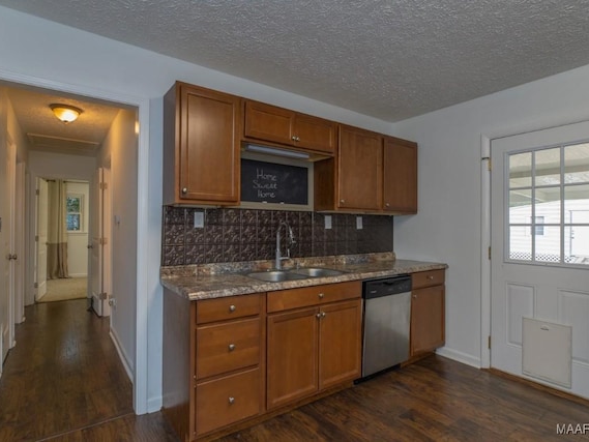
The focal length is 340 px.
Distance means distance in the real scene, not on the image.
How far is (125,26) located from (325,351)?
2531 mm

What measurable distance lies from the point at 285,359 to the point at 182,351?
26.6 inches

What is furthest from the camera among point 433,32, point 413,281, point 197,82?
point 413,281

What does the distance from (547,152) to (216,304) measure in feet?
9.34

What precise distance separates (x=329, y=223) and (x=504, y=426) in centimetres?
205

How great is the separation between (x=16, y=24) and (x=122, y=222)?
1751mm

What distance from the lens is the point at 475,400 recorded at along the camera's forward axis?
2.53 metres

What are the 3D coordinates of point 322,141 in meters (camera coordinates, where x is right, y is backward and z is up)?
(0.24, -2.84, 0.67)

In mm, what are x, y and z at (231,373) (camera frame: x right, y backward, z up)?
(-383, -2028, -922)

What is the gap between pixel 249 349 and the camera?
209 cm

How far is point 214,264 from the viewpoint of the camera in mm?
2587

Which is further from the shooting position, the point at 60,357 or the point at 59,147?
the point at 59,147

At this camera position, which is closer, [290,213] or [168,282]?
[168,282]

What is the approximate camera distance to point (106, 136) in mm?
4371

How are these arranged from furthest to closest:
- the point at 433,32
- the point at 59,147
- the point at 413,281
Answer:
the point at 59,147 > the point at 413,281 > the point at 433,32

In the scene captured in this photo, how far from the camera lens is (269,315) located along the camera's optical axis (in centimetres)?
218

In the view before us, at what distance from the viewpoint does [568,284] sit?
8.57 ft

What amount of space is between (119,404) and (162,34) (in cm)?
259

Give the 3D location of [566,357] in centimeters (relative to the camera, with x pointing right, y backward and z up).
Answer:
(209, -259, -105)

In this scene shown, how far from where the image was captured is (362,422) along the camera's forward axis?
2.22 meters

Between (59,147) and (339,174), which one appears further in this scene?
(59,147)

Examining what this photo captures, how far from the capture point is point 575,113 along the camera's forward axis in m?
2.59

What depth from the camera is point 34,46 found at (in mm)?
1972
